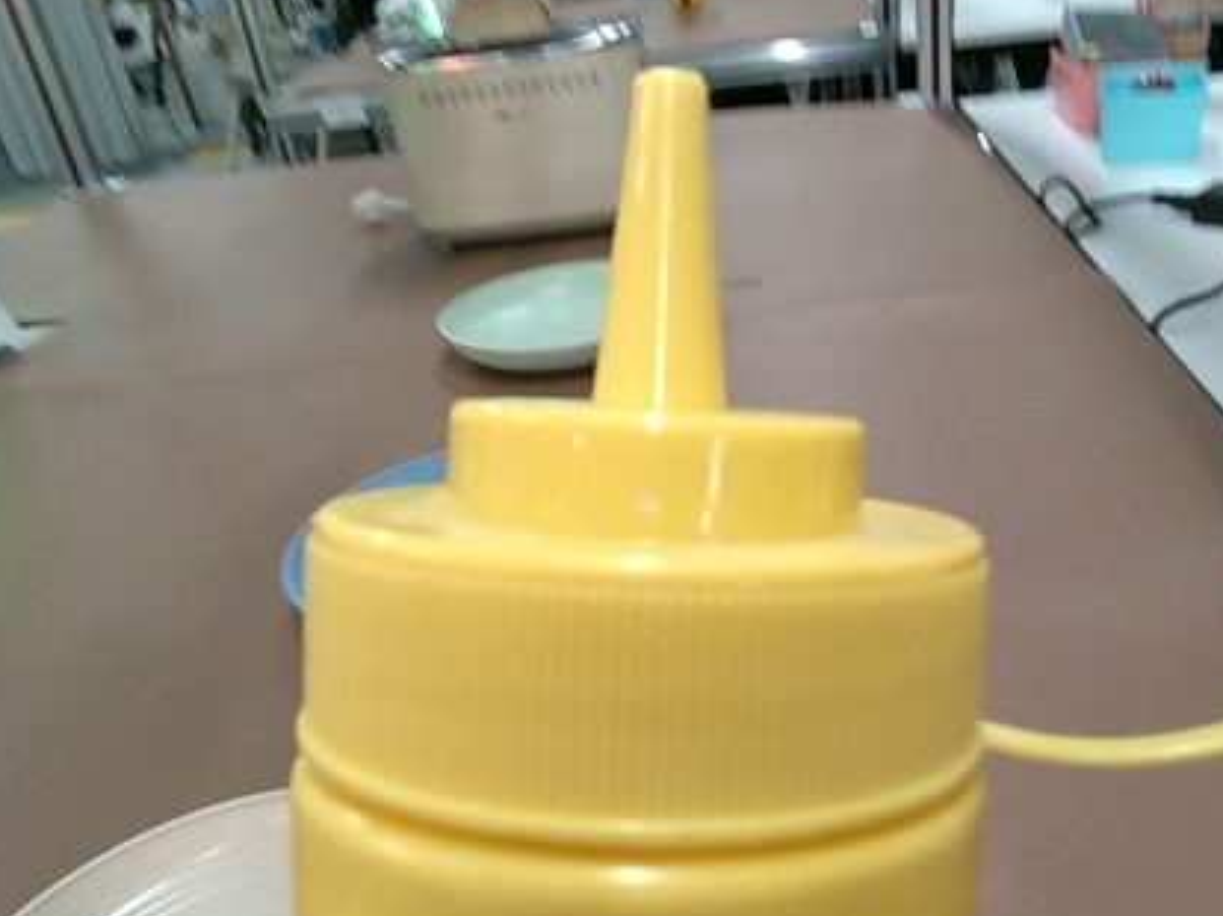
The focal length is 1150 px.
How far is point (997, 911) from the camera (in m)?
0.389
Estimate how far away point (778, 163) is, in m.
1.296
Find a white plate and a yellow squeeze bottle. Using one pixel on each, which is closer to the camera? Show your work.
White plate: pixel (533, 320), depth ~ 90.9 cm
Yellow squeeze bottle: pixel (636, 778), depth ~ 7.3 cm
Depths: 7.3 < 90.9
Closer to the camera: yellow squeeze bottle
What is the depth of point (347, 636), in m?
0.079
